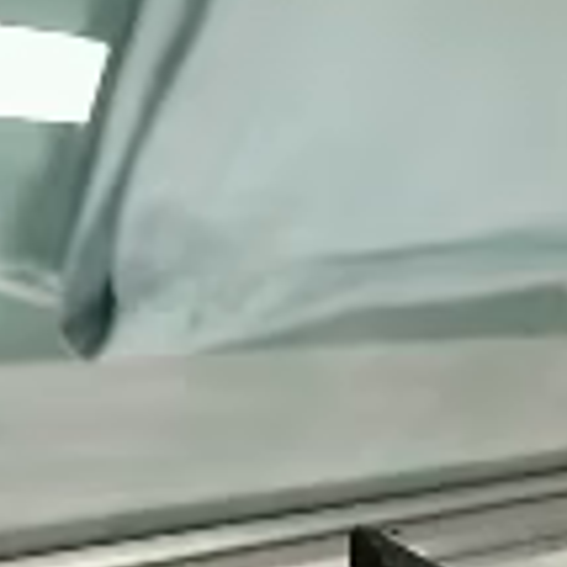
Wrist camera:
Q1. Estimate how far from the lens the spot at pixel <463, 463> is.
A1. Approximately 0.343 m.

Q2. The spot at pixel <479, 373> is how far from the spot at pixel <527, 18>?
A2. Approximately 0.109 m.

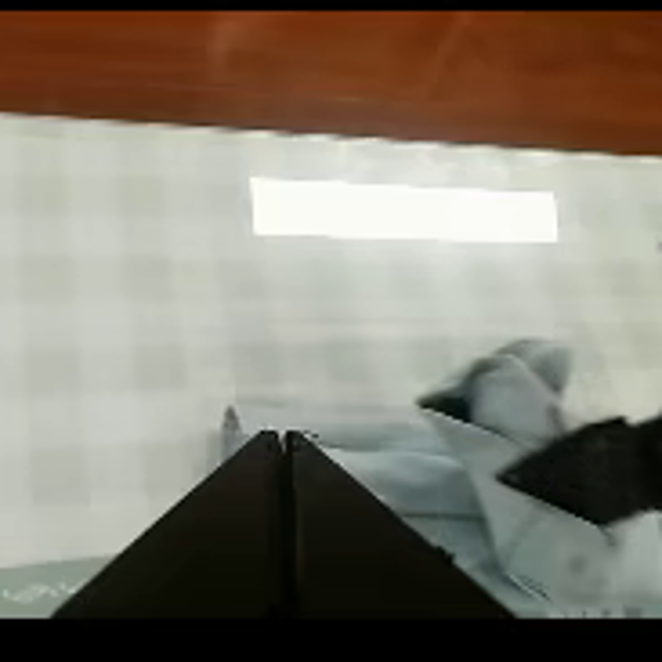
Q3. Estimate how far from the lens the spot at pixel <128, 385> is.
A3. Approximately 0.621 m.

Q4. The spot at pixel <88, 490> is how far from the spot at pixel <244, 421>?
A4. Approximately 0.123 m.

